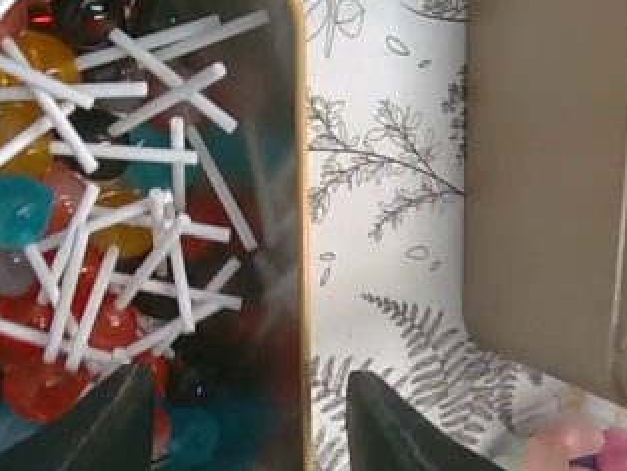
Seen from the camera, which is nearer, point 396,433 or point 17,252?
point 396,433

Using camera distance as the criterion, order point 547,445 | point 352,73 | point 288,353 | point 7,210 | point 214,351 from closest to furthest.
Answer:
point 7,210 < point 288,353 < point 214,351 < point 352,73 < point 547,445

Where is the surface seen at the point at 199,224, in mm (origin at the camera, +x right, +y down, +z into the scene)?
(-23, -2, 158)

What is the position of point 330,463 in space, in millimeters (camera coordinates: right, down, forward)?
(5, 68, 233)

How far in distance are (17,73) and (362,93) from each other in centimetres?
9.9

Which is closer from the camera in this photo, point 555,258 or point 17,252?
point 17,252

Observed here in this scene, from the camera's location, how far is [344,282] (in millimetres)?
220

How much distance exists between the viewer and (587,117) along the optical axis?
0.660ft

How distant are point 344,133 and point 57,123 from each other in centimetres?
9.0

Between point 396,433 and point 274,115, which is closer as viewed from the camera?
point 396,433

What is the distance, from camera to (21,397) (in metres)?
0.147

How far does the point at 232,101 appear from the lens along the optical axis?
0.155 metres

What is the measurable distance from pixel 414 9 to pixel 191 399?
11.7 centimetres

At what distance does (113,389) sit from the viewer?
0.411ft

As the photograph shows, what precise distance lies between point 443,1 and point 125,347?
12.8cm

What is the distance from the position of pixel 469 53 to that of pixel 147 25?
4.18 inches

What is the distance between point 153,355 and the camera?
0.170 meters

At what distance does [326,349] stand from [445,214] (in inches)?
2.14

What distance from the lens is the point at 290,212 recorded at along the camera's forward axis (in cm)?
14.8

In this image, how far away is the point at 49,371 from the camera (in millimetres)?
148

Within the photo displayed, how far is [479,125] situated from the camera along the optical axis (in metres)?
0.230

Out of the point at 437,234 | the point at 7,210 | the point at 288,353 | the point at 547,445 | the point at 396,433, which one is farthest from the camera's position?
the point at 547,445

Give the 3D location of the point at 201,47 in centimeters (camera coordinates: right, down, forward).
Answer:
(-2.1, -3.5, 14.8)
